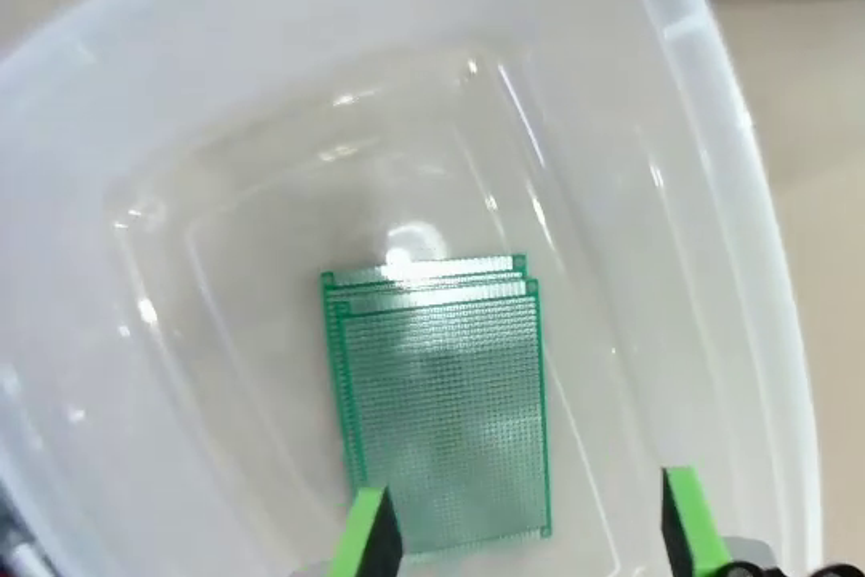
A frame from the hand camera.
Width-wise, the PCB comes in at 3.4 inches.
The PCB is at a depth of 9.3 inches.
